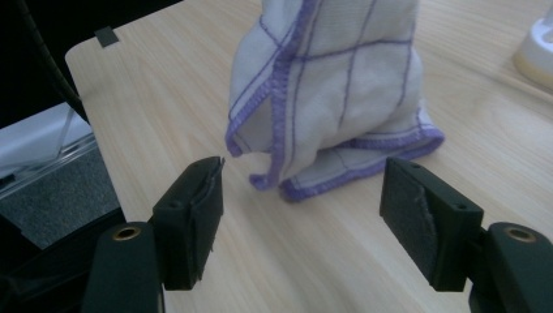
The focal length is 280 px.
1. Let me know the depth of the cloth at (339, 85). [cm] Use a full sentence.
From the viewpoint of this photo, the cloth at (339, 85) is 14.8cm away.
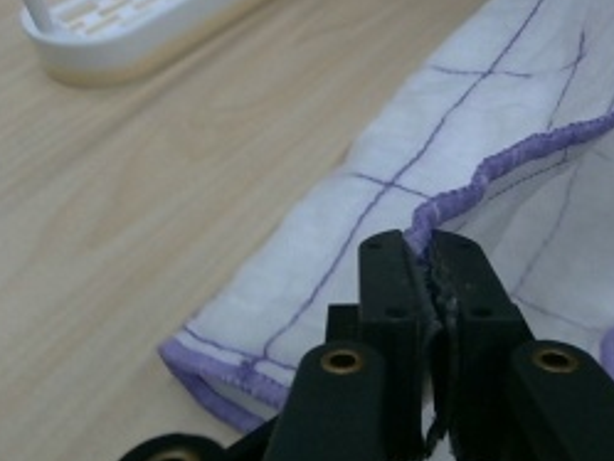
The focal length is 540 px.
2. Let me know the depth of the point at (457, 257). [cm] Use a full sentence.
From the viewpoint of this photo, the point at (457, 257) is 9.3cm away.
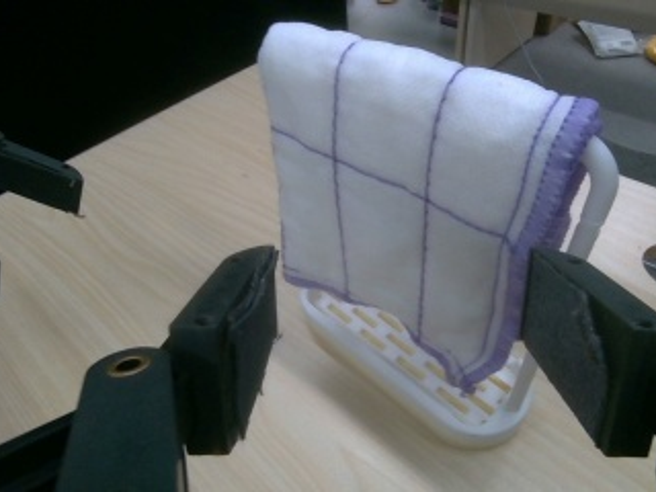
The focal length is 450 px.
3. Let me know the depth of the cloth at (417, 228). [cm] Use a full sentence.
From the viewpoint of this photo, the cloth at (417, 228) is 17.5cm away.
